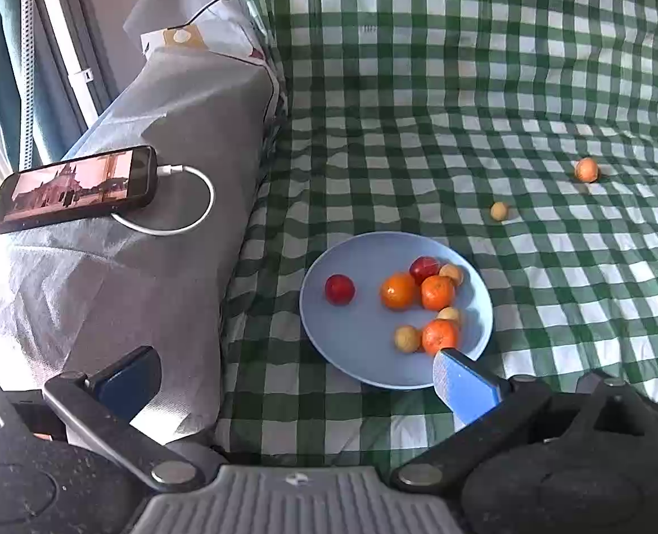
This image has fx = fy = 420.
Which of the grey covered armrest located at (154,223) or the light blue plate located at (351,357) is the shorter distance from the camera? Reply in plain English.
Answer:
The grey covered armrest located at (154,223) and the light blue plate located at (351,357) differ in depth, and the closer of them is the grey covered armrest.
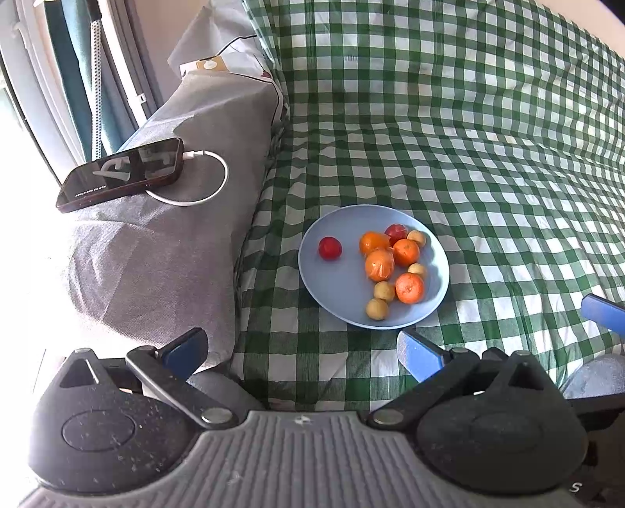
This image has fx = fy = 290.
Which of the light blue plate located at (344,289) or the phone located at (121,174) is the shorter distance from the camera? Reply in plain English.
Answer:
The light blue plate located at (344,289) and the phone located at (121,174) differ in depth, and the closer of them is the phone.
